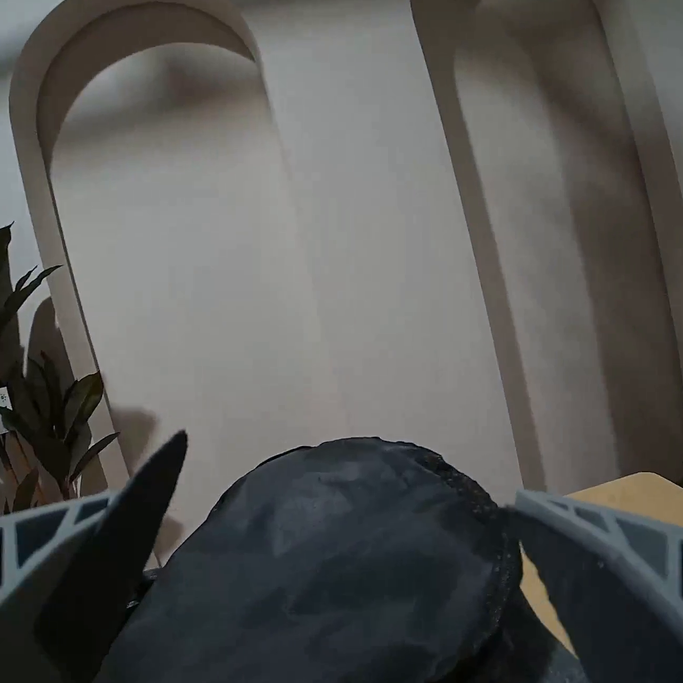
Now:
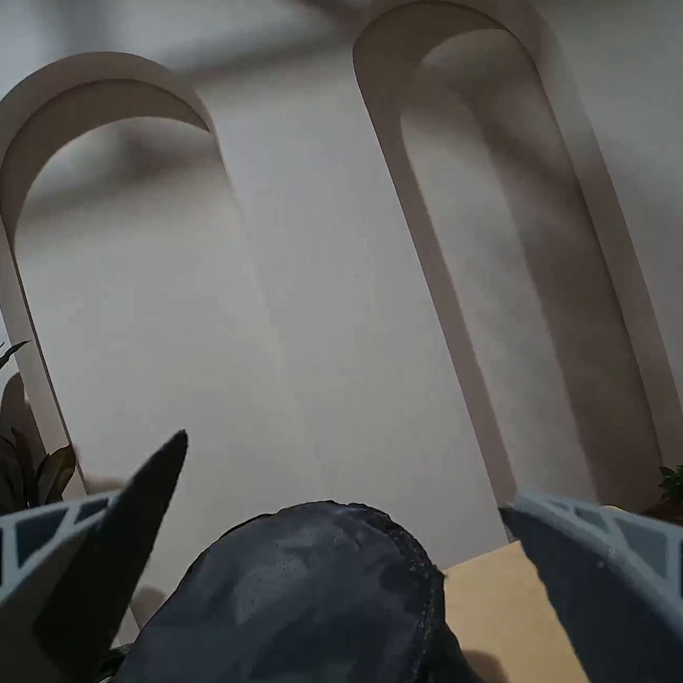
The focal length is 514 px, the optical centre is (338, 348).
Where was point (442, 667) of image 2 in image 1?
[513, 617]
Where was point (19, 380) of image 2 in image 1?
[50, 305]
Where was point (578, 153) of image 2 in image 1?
[637, 112]
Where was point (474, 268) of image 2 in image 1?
[518, 223]
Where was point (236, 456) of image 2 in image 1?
[261, 395]
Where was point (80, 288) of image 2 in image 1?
[115, 217]
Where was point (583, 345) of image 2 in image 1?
[622, 312]
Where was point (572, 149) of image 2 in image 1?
[631, 108]
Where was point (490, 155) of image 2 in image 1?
[545, 105]
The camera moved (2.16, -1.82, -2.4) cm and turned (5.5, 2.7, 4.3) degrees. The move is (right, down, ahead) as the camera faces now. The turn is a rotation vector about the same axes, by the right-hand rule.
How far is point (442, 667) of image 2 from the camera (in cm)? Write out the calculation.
In image 1: (513, 617)
Lens distortion: too large to triangulate
Depth ≈ 19.9 cm
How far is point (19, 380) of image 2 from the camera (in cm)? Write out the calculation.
In image 1: (50, 305)
Lens distortion: too large to triangulate
Depth ≈ 147.7 cm
